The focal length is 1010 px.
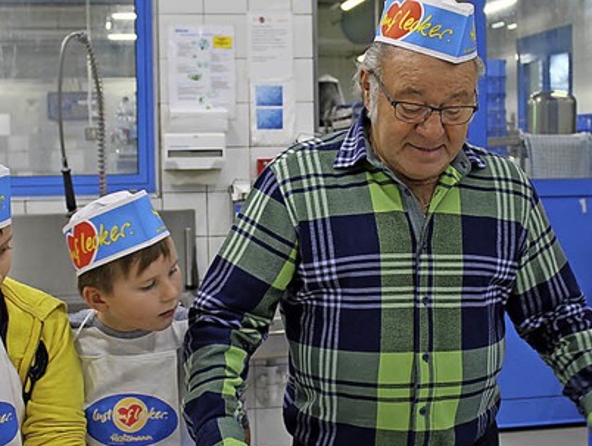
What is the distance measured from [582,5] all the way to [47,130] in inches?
91.4

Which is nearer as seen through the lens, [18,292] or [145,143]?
[18,292]

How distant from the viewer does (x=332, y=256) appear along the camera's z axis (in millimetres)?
1591

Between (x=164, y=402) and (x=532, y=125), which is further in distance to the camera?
(x=532, y=125)

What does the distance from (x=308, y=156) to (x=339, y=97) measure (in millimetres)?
2336

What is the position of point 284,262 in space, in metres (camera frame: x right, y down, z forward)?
(-0.02, 0.06, 1.59)

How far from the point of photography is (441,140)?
156 centimetres

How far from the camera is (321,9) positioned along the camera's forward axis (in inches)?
156

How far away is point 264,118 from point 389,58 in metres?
2.13

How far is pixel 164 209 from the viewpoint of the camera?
3.67 metres

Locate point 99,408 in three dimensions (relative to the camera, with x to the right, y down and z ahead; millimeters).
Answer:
(-307, 290, 1593)

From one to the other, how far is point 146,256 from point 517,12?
3038 mm

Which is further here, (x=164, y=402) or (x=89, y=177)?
(x=89, y=177)

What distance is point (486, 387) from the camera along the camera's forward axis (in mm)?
1660

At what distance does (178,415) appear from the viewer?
5.41 feet

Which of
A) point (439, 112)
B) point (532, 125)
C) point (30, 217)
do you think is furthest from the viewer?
point (532, 125)

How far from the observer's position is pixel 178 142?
11.7 feet

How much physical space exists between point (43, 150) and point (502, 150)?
1.88 metres

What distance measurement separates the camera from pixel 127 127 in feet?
12.4

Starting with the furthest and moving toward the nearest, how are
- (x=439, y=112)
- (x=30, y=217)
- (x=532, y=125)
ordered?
1. (x=532, y=125)
2. (x=30, y=217)
3. (x=439, y=112)

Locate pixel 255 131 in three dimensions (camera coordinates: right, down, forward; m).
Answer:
(-0.15, -0.33, 3.70)

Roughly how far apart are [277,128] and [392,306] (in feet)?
7.17

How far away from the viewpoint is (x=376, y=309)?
159 cm
